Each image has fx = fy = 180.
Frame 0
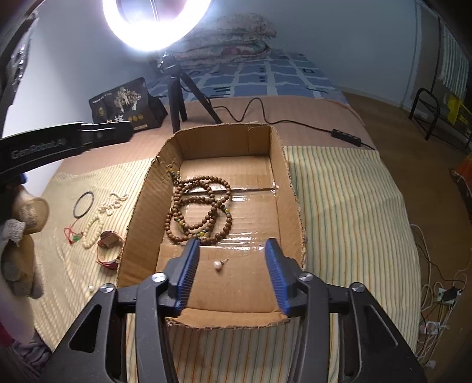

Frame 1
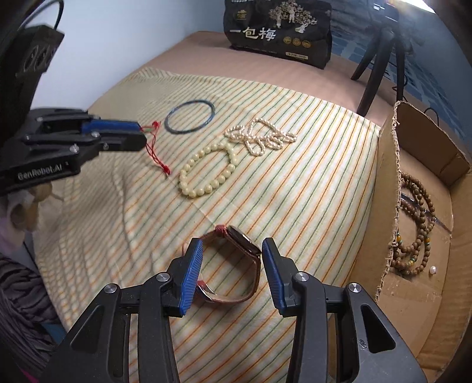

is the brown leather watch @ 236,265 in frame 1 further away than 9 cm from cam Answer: yes
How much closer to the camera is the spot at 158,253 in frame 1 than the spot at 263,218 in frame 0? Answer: 8.4 cm
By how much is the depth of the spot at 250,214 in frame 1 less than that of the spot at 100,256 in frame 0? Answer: 7.0 cm
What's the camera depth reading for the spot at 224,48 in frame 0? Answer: about 77.1 cm
